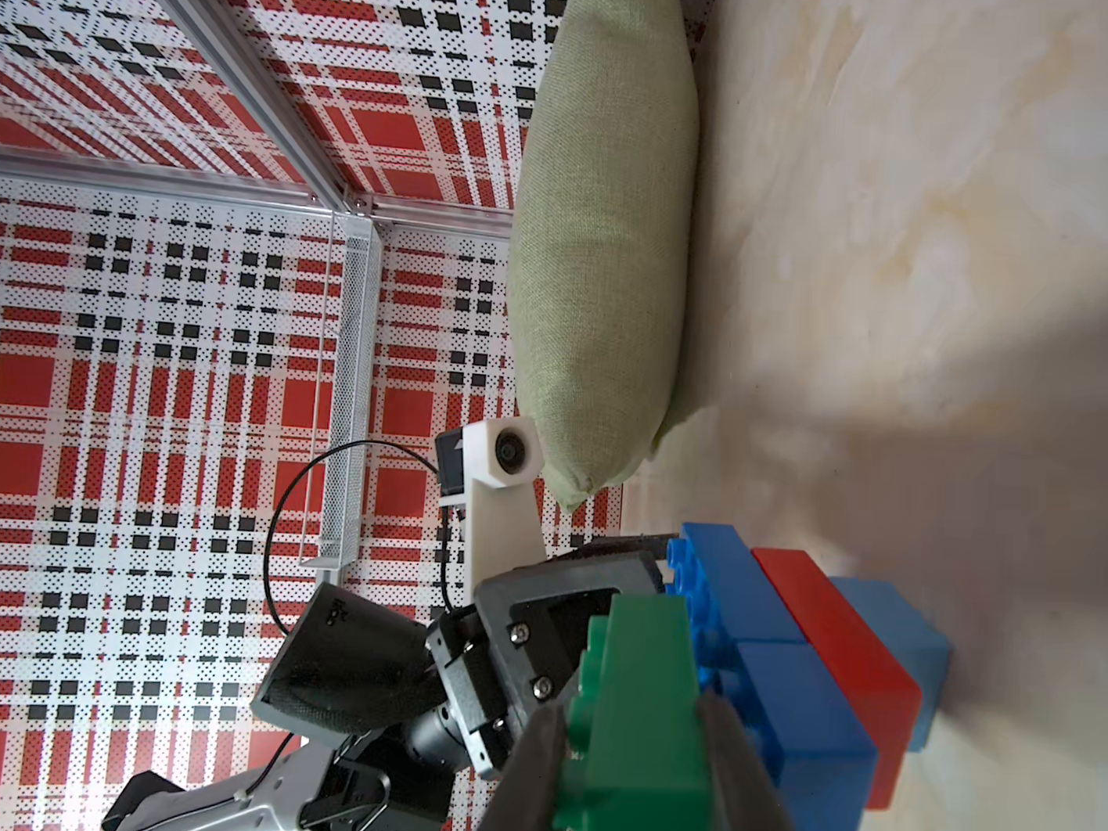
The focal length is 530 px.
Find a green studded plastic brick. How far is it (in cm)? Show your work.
Position in the image: (633, 794)
Edge pixels: (568, 760), (705, 757)
Size in the image = √((705 - 568)² + (760 - 757)²) = 137 px
Real size ≈ 2.1 cm
Depth = focal length · real size / size in the image = 530 · 2.1 / 137 = 8.1 cm
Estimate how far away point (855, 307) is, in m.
0.194
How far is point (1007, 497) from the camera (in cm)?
12.4
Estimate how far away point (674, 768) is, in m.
0.079
